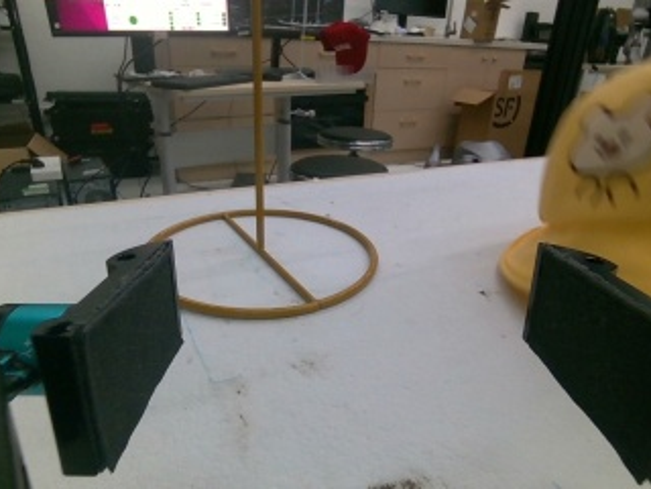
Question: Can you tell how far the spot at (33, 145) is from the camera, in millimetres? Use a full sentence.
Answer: From where the picture was taken, the spot at (33, 145) is about 2135mm away.

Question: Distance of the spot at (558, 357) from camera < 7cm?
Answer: nope

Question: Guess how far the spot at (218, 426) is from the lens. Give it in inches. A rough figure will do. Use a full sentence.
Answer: The spot at (218, 426) sits 6in from the camera.

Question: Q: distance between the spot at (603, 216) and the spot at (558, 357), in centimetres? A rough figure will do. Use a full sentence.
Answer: The segment joining the spot at (603, 216) and the spot at (558, 357) has a length of 18cm.

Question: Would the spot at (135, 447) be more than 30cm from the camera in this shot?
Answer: nope

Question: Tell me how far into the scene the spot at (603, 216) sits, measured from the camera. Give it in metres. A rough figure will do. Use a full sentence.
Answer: The distance from the camera to the spot at (603, 216) is 0.23m.

